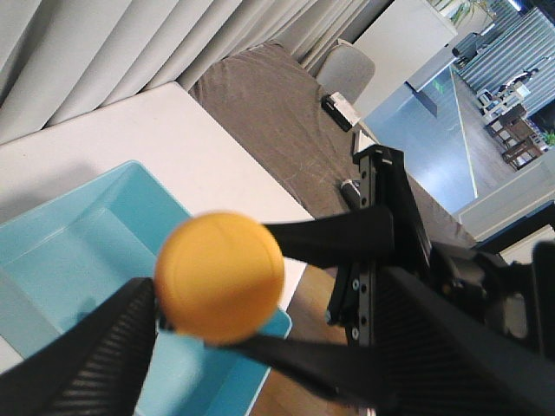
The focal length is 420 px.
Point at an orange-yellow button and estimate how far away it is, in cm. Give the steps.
Position in the image: (218, 275)
Edges: (199, 336), (239, 215)
Size in pixels = √((239 - 199)² + (336 - 215)²) = 127 px
True size ≈ 3.6 cm
Depth = focal length × true size / size in pixels = 420 × 3.6 / 127 = 11.9 cm
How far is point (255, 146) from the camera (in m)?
1.049
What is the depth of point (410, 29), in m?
2.209
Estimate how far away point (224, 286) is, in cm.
12.2
